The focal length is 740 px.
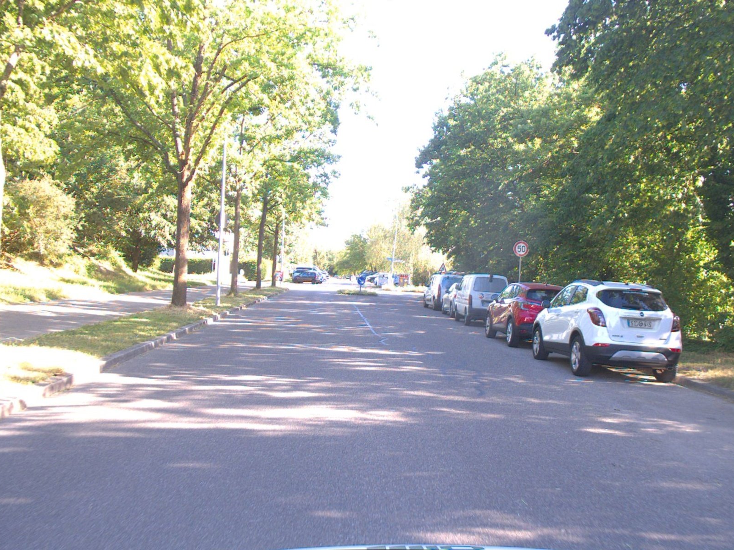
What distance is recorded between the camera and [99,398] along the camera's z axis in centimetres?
899

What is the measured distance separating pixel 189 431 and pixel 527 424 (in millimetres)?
3544

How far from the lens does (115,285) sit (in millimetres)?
35027

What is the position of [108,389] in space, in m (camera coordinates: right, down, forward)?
(-3.28, 1.39, 9.53)

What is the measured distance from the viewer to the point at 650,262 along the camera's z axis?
1915 cm

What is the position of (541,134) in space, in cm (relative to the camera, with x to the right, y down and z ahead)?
(634, -484, 2672)

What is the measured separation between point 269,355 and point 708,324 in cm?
1044

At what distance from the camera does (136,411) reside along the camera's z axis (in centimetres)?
823

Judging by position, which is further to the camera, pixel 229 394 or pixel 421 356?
pixel 421 356

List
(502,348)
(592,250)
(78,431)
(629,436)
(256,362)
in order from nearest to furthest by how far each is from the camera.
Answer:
1. (78,431)
2. (629,436)
3. (256,362)
4. (502,348)
5. (592,250)

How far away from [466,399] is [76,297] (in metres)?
21.7

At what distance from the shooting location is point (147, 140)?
82.1 feet

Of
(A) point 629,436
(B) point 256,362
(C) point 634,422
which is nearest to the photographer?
(A) point 629,436

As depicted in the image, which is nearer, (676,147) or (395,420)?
(395,420)

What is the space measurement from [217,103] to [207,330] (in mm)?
7428

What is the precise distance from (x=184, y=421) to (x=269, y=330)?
11.9 meters

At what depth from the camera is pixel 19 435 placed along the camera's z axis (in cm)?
700

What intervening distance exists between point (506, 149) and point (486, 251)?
5.66 meters

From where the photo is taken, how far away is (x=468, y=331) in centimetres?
2244

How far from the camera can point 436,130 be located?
1875 inches

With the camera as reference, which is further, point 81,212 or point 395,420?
point 81,212

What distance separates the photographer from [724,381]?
12.1m

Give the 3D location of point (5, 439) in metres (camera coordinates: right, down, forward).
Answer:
(-3.28, 1.42, 6.82)
